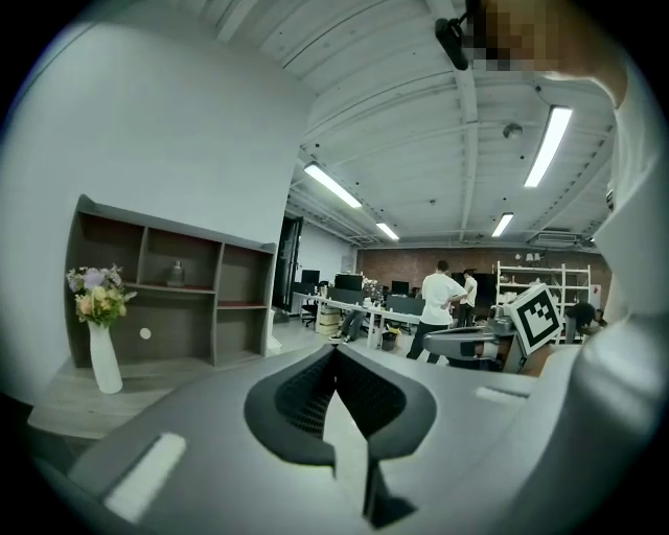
Of the spot at pixel (308, 185) and the spot at pixel (293, 214), which is a longer way from the camera? Tell me briefly.
The spot at pixel (293, 214), by depth.

Which one is more distant from the lens: the spot at pixel (443, 287) or the spot at pixel (480, 246)? Answer in a sentence.
The spot at pixel (480, 246) is further away.

Which is farther out, the spot at pixel (333, 238) or the spot at pixel (468, 318)? Answer in a sentence.
The farther one is the spot at pixel (333, 238).

what depth is the spot at pixel (240, 328) at
In metres, please. Tell me briefly.
Around 0.74m.

dist the spot at pixel (333, 238) to the spot at pixel (293, 214)? In metres, please. Tell me briefly.
1.94m or so.

